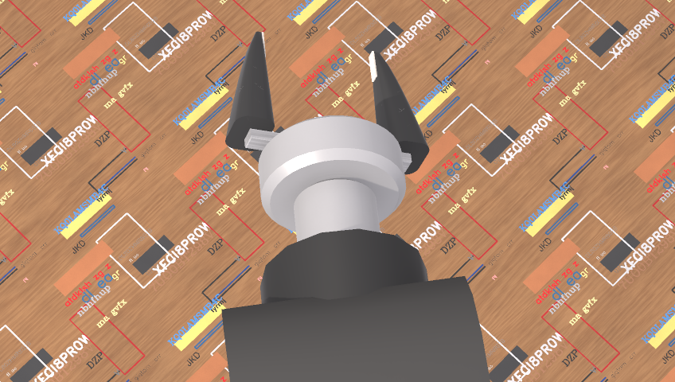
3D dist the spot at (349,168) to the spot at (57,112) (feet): 4
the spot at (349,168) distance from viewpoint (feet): 3
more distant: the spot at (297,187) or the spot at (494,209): spot at (494,209)
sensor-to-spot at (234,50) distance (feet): 7
